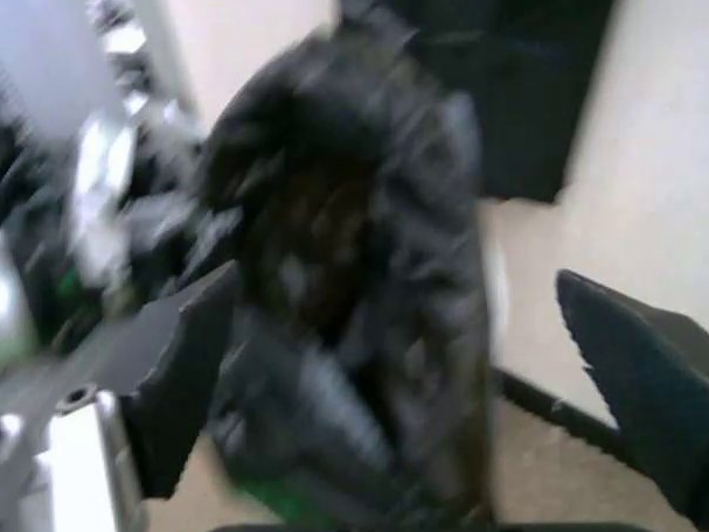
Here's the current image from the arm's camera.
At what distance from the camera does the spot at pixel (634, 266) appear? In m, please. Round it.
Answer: 0.46
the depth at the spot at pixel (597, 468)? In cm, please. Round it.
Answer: 62
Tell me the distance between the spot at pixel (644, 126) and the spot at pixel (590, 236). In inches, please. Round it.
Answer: 5
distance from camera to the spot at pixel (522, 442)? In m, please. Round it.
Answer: 0.66
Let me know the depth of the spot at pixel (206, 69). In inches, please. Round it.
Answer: 29
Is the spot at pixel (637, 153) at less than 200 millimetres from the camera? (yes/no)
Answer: No
